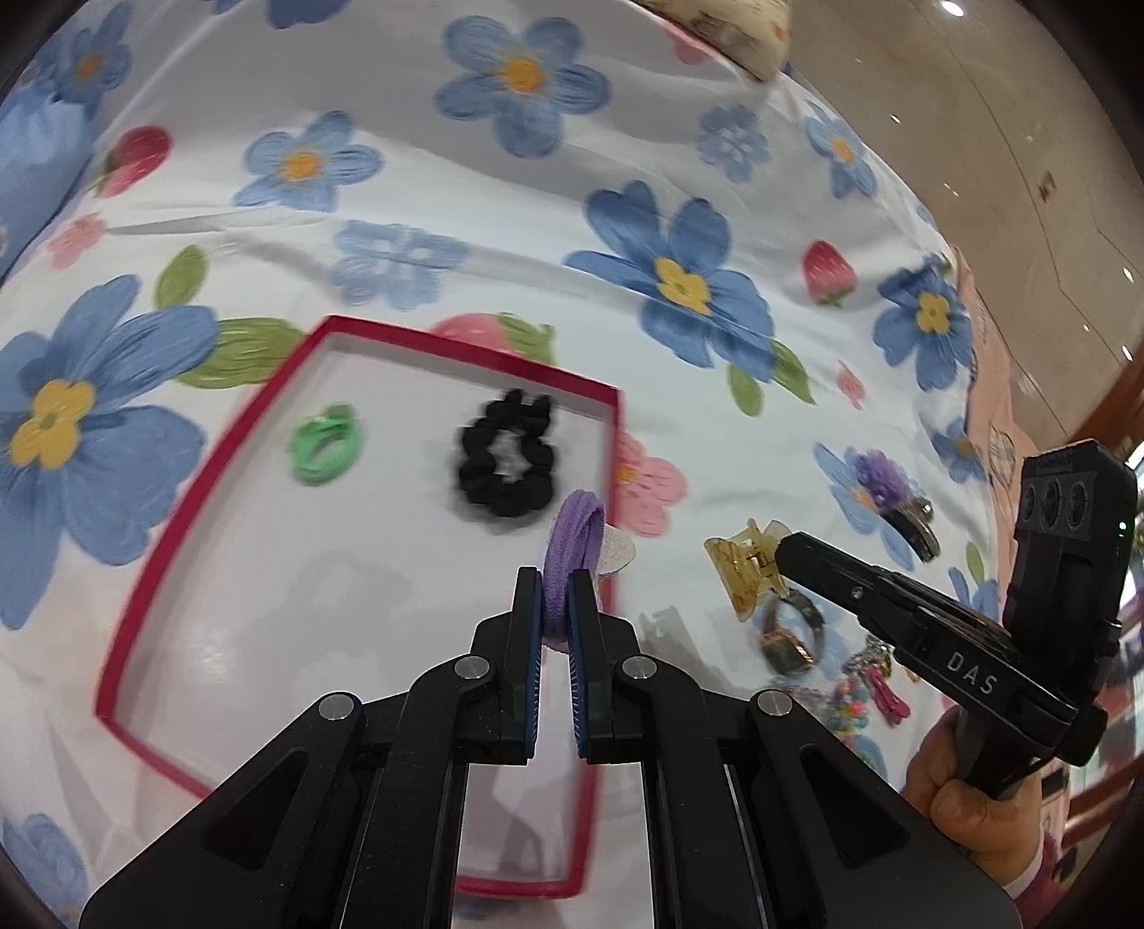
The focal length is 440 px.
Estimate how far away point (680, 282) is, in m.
0.46
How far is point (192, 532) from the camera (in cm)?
16.5
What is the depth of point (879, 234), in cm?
48.6
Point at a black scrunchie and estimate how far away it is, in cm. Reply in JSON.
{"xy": [486, 488], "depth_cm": 22.7}
